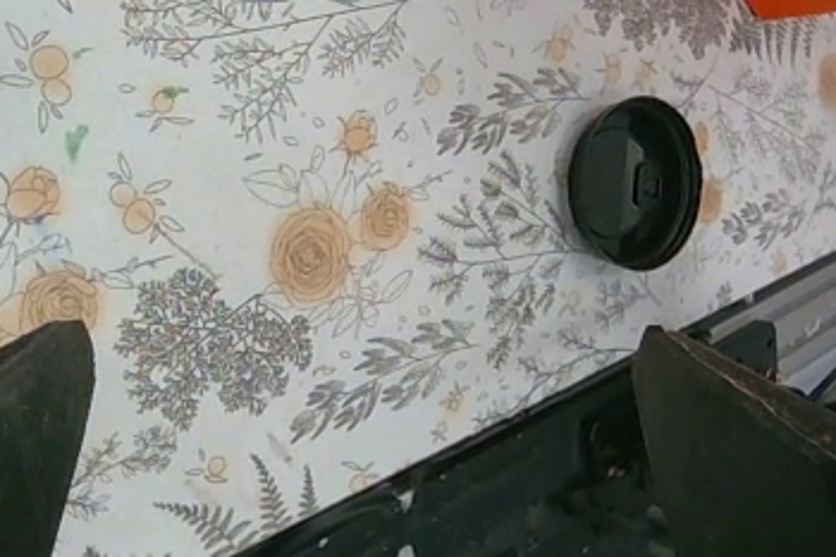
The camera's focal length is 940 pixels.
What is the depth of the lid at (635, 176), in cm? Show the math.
Physical size: about 9.1 cm
Opposite edges: (635, 99), (635, 268)
Size in the image = 268 - 99 = 169 px
Distance = focal length * physical size / size in the image = 940 * 9.1 / 169 = 50.6 cm
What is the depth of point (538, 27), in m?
0.463
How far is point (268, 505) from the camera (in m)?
0.379
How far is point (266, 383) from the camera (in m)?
0.374
